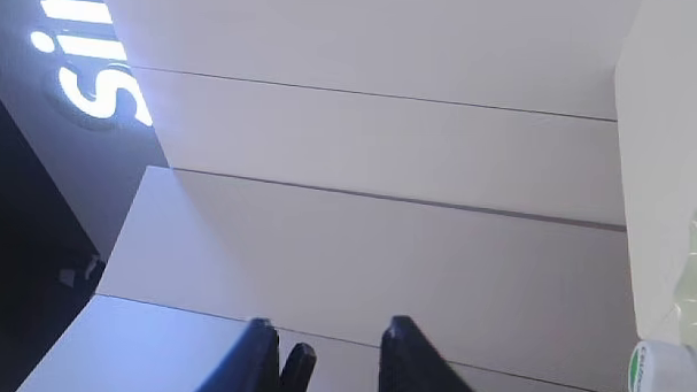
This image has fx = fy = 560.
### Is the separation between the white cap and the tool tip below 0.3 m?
yep

